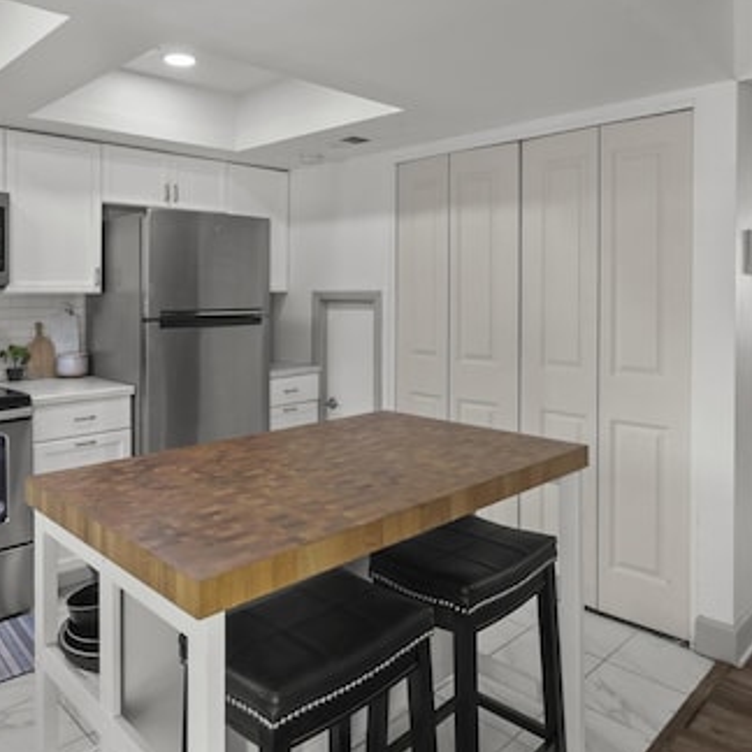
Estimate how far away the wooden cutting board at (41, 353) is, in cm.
367.6
